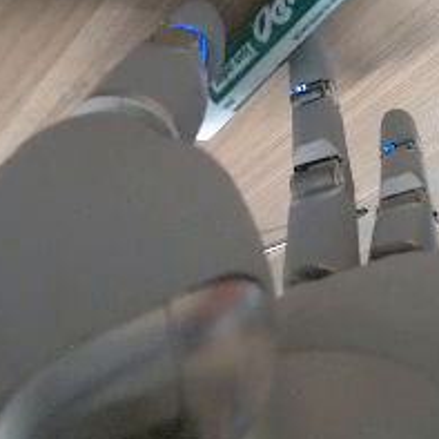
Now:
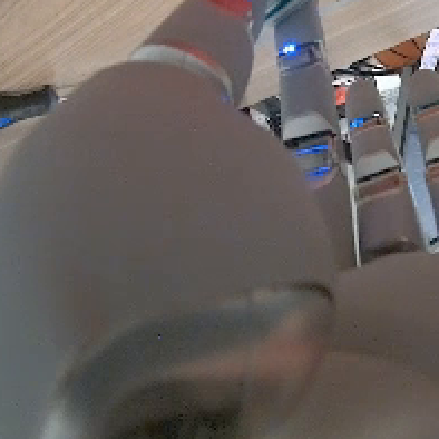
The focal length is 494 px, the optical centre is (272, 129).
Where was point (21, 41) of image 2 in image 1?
[243, 155]
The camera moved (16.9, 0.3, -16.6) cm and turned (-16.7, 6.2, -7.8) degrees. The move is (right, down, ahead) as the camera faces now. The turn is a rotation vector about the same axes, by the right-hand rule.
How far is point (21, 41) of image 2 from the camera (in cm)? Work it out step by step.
In image 1: (243, 155)
Lens distortion: small, but non-square pixels can throw off triangulation
Estimated depth ≈ 40.8 cm
